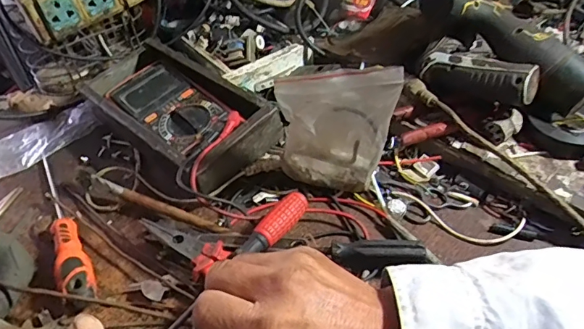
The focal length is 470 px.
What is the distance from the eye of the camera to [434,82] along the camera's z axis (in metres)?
0.477

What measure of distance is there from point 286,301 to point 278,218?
0.143 metres

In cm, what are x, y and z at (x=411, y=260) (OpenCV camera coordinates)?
(9.6, 7.7, 37.3)

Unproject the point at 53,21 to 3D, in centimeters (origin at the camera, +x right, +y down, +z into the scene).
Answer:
(-25.6, -15.3, 50.1)

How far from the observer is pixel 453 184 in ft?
1.486

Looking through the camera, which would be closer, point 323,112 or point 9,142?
point 323,112

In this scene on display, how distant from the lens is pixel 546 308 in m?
0.271

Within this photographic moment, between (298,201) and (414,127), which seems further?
(414,127)

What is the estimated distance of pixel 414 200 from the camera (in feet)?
1.438

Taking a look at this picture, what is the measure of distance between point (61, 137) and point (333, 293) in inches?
15.35

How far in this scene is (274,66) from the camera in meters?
0.560

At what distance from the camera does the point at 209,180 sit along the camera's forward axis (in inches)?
16.48

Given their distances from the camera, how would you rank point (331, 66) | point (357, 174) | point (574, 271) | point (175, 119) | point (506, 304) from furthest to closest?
point (331, 66), point (175, 119), point (357, 174), point (574, 271), point (506, 304)

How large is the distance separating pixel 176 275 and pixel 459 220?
0.847ft

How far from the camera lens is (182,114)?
0.479 meters

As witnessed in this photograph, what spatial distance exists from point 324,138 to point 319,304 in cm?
19.5

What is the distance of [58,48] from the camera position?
55.3 cm

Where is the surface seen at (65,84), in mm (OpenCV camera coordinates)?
(-284, -101, 587)

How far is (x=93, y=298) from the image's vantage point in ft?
1.159

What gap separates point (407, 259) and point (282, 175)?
0.487ft

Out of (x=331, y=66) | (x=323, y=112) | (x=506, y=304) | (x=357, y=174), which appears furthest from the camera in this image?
(x=331, y=66)

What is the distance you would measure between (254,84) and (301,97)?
210 millimetres

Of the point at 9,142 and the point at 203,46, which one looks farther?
the point at 203,46
